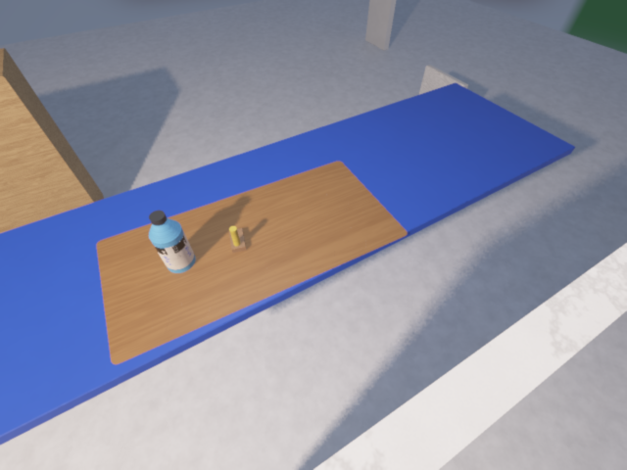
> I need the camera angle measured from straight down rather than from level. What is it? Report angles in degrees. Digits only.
40
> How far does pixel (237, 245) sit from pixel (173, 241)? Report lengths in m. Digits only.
0.15
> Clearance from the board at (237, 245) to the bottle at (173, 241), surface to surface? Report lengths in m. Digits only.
0.08
